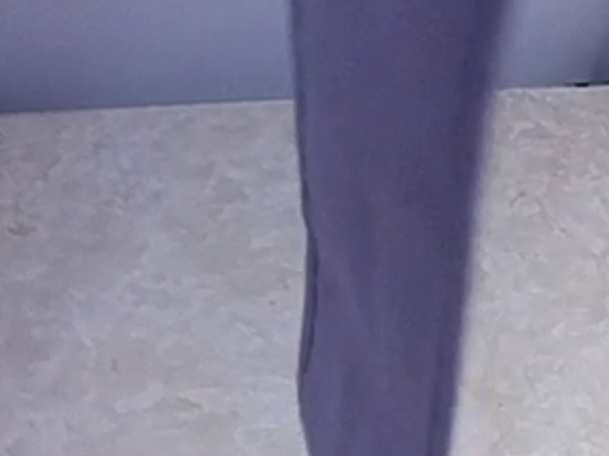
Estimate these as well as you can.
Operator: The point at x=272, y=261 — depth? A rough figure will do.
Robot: 41 centimeters
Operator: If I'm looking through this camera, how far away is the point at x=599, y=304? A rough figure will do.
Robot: 33 centimeters
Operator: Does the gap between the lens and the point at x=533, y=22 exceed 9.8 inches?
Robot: yes
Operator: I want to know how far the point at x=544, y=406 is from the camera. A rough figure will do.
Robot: 29 centimeters
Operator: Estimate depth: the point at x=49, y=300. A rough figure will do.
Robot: 40 centimeters
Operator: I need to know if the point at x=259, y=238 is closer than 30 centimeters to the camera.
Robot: no
